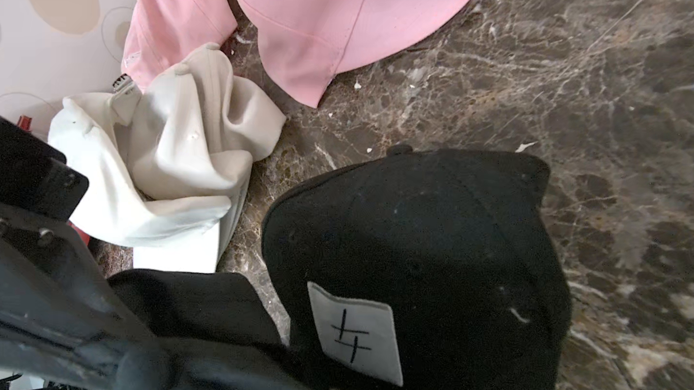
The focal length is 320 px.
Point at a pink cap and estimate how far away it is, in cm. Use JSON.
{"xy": [182, 14], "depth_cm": 38.0}
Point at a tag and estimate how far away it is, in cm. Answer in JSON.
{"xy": [356, 332], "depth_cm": 15.7}
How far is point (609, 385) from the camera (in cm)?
14.9
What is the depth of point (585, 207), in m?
0.17
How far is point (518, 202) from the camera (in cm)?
11.8
